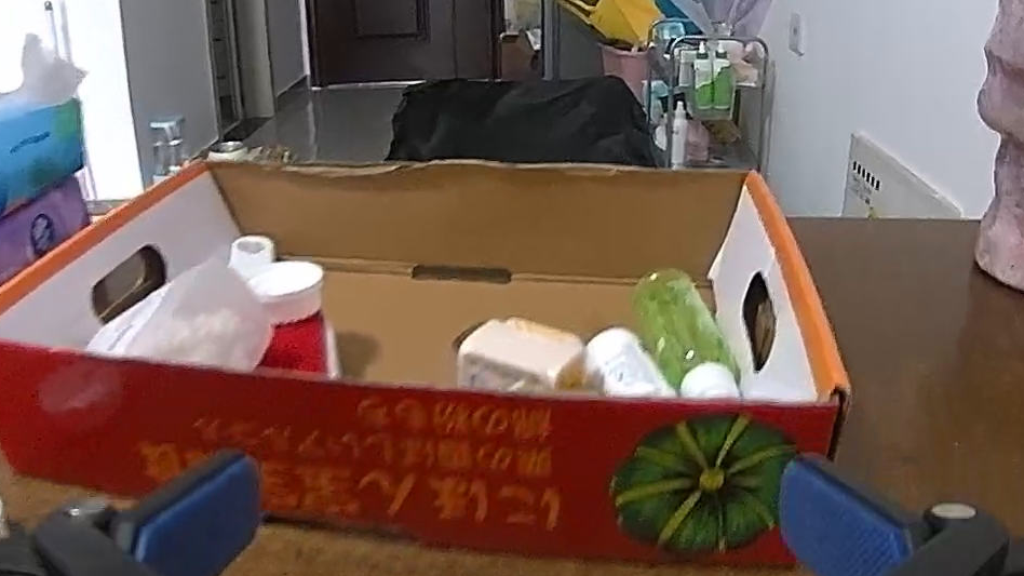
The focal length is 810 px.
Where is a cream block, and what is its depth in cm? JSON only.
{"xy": [520, 355], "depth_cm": 31.2}
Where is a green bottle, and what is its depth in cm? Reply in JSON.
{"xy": [682, 329], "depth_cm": 35.7}
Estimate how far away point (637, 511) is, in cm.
25.0
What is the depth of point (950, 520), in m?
0.085
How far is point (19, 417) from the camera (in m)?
0.278
